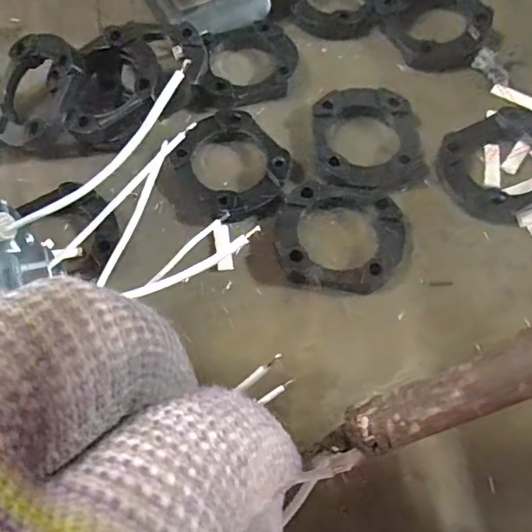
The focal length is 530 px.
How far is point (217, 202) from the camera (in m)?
0.257
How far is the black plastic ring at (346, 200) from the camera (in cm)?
24.5
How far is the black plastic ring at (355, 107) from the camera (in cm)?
26.6
